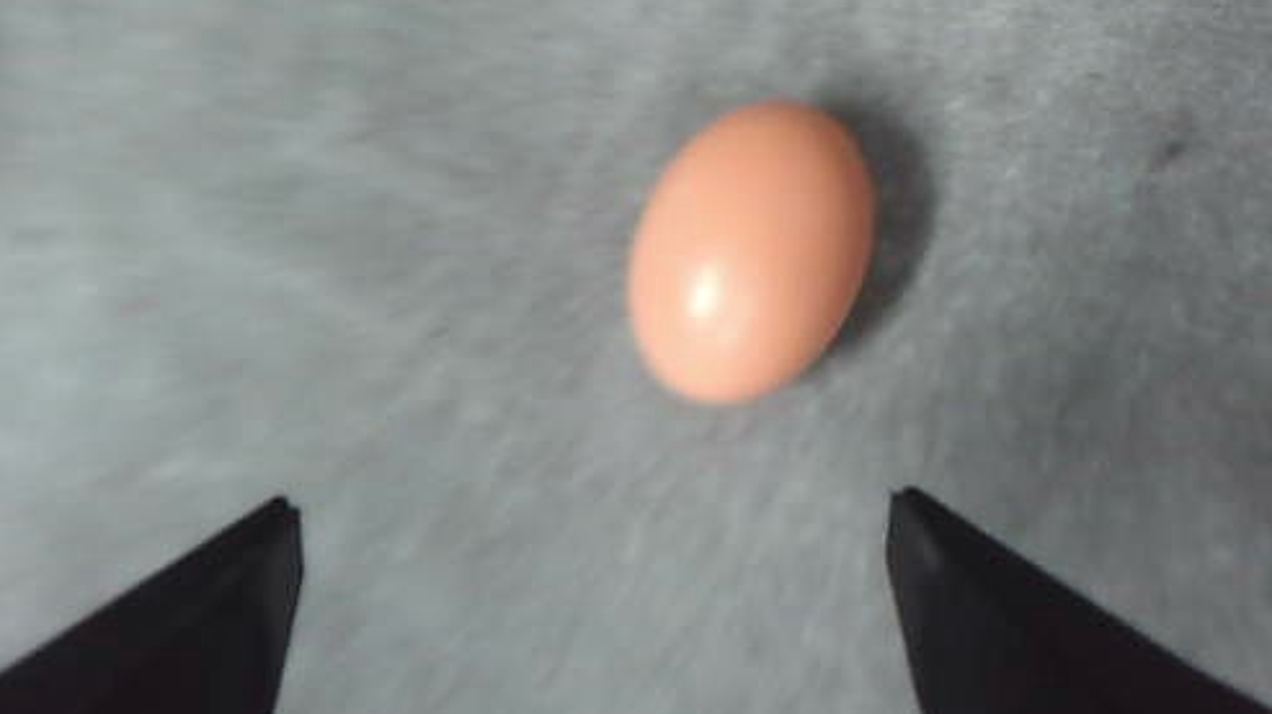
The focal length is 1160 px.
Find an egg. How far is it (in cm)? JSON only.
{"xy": [749, 251], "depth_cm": 20.8}
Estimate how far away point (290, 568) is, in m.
0.118
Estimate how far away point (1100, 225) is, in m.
0.221
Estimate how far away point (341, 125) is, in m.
0.292
